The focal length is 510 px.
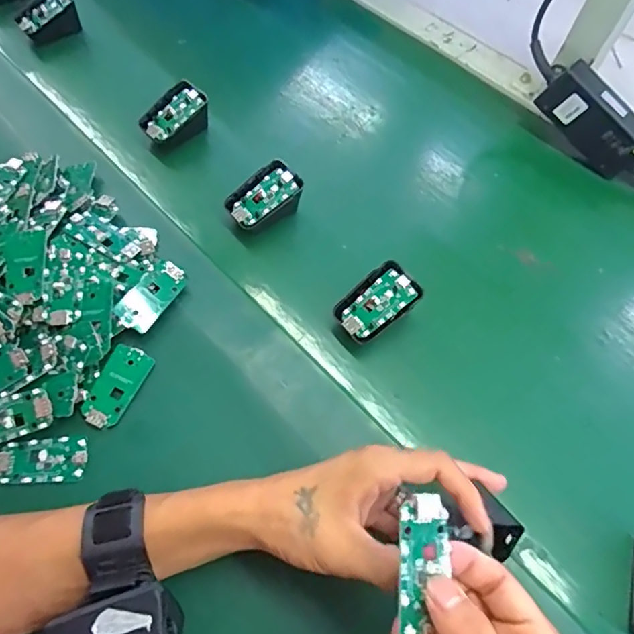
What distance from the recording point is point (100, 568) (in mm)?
289

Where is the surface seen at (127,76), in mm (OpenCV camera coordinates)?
(-327, -415, 850)

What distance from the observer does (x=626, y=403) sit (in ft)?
1.426

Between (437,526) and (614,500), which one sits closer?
(437,526)

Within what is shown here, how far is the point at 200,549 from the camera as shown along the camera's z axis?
0.302m

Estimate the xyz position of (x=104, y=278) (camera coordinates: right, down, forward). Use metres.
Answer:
(-0.173, -0.031, 0.405)

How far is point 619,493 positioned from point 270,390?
11.36 inches

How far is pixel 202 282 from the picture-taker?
43.1 cm

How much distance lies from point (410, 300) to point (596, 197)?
0.943ft

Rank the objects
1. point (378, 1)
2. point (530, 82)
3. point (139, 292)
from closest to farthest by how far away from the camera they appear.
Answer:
point (139, 292)
point (530, 82)
point (378, 1)

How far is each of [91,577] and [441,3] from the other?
0.794 metres

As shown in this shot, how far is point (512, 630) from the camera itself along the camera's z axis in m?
0.260

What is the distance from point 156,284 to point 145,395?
9.2 centimetres

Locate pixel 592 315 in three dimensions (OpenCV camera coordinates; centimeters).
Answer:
(24.3, -0.2, 46.0)

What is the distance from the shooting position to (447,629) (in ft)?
0.784

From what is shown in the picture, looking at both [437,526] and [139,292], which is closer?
[437,526]

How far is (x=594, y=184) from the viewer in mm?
567

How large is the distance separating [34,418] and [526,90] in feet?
2.023

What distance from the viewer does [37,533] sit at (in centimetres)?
29.2

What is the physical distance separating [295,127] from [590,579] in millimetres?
490

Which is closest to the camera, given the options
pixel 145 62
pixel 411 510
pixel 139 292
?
pixel 411 510

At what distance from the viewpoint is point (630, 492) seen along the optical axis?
41.7 cm

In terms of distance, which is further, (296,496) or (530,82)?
(530,82)
